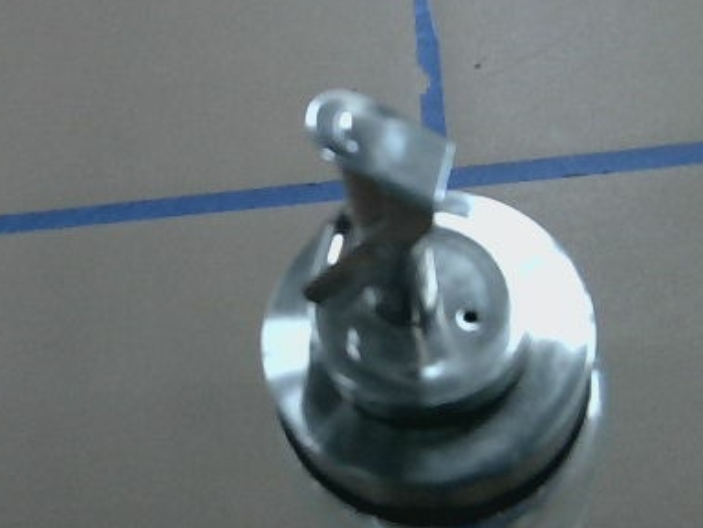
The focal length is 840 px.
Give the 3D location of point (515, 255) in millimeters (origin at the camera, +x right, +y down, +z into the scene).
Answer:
(26, -1, 134)

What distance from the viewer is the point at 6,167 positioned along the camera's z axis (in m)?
0.380

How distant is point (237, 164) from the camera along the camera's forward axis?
362 millimetres

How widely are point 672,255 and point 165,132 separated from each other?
21.8 centimetres

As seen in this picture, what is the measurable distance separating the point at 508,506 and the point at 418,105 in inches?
10.02

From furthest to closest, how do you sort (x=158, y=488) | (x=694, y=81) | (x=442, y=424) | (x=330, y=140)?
(x=694, y=81)
(x=158, y=488)
(x=442, y=424)
(x=330, y=140)

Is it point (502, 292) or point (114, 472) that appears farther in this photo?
point (114, 472)

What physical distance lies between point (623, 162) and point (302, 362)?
0.237 m

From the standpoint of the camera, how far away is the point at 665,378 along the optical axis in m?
0.290

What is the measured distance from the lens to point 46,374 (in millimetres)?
324

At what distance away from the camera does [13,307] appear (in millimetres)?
341

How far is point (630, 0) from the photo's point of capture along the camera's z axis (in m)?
0.376

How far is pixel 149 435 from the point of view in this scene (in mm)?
306

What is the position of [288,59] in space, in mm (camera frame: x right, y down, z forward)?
(-29, -94, 389)

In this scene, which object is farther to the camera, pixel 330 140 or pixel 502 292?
pixel 502 292

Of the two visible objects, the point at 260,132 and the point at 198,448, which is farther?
the point at 260,132

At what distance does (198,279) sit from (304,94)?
100 mm

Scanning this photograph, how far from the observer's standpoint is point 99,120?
0.386m

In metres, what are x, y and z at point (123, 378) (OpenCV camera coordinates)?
(-0.087, 0.044, 0.319)

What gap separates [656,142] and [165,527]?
0.236 m

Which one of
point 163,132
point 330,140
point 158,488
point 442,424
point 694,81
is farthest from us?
point 163,132

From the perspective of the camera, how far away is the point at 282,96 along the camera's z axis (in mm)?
378

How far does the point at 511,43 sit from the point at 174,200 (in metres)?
0.162
